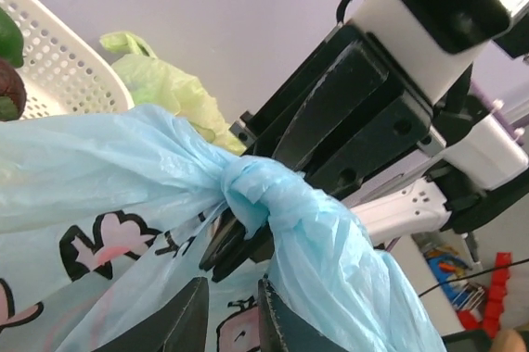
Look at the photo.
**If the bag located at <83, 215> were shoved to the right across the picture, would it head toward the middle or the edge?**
The middle.

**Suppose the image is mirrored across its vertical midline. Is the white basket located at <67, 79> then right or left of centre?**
Right.

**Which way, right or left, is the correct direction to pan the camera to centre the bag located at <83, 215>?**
Left.

